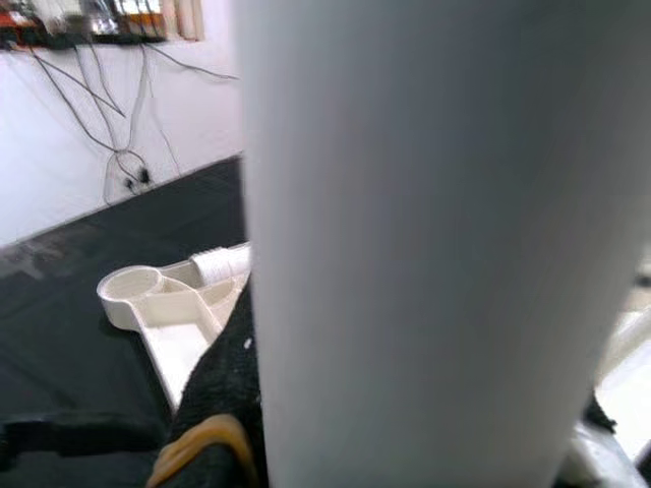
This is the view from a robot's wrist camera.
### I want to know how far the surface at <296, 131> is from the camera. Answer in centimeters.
5 centimeters.

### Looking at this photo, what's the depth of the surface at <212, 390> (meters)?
About 0.07 meters from the camera.

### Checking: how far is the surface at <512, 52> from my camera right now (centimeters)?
About 4 centimeters.

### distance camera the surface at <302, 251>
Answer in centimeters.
Somewhere near 5 centimeters.

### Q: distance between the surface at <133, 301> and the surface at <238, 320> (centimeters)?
It comes to 31 centimeters.

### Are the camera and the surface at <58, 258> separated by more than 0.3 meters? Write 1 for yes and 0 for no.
1

